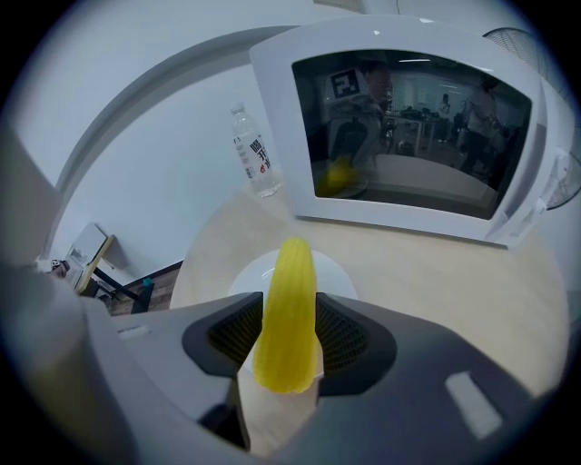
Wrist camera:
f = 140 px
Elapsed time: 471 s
[request] Estimate the extra distance from the camera to the spot at pixel <195, 145> compared with the white plate at <247, 280>. (in centimeters)
[reply] Something like 53.9 cm.
[request] How far back from the lens is the spot at pixel <211, 185>? (in centimeters)
[reply] The camera is 91.8 cm from the spot at pixel <211, 185>.
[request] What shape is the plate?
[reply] The plate is round.
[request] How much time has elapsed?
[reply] The elapsed time is 471 seconds.
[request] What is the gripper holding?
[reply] A yellow corn cob
[request] Estimate the distance between the camera and the spot at pixel <404, 251>. (in centimeters)
[reply] The camera is 16.2 cm from the spot at pixel <404, 251>.
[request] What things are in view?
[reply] Microwave, bottle, plate, toy corn, table, fan, gripper
